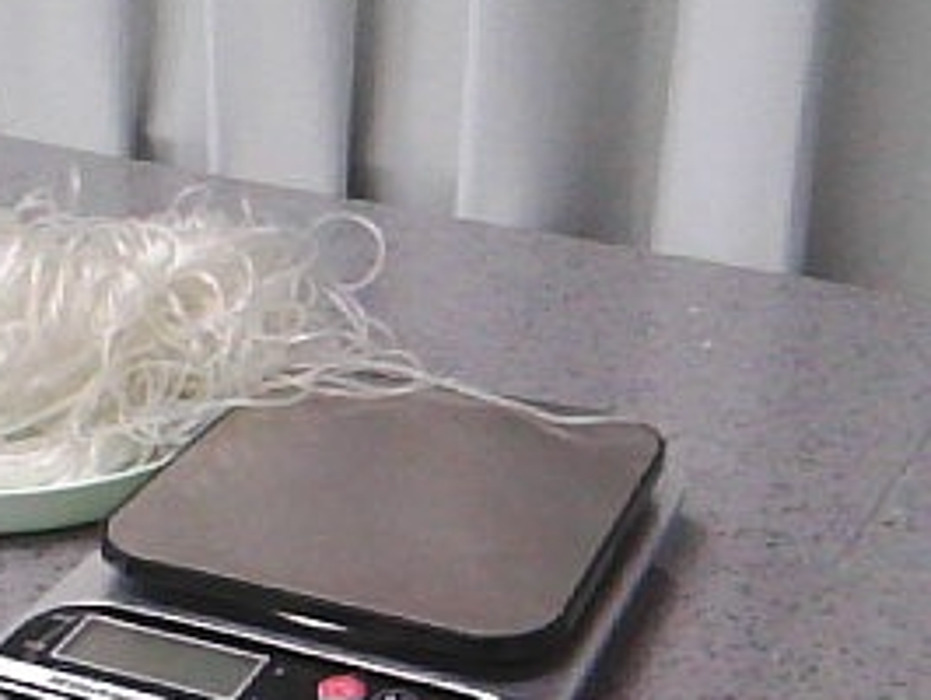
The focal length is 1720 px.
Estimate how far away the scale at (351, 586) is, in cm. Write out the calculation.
Physical size ≈ 17.9 cm
Edge pixels: (8, 628), (643, 575)
Size in pixels = √((643 - 8)² + (628 - 575)²) = 637 px
Distance from the camera = focal length · physical size / size in pixels = 1720 · 17.9 / 637 = 48.3 cm
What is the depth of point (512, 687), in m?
0.44
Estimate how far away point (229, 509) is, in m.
0.50
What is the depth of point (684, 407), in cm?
63.8
